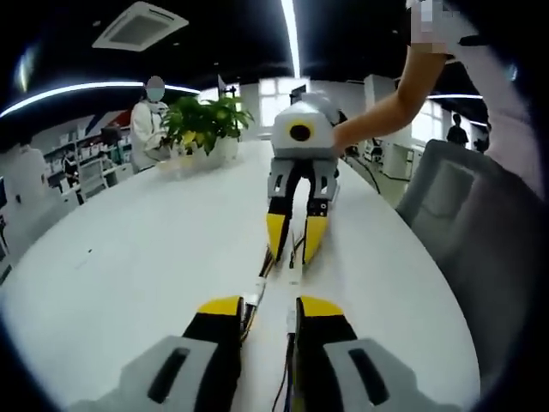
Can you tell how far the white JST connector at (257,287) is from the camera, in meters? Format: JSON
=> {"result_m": 0.177}
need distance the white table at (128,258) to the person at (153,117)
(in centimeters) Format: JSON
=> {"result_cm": 153.4}
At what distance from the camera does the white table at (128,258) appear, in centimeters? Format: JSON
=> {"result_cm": 21.1}
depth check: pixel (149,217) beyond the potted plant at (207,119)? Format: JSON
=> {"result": false}
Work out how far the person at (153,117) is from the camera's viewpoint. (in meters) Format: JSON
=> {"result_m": 1.144}
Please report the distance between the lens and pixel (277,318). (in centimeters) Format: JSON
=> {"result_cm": 14.4}
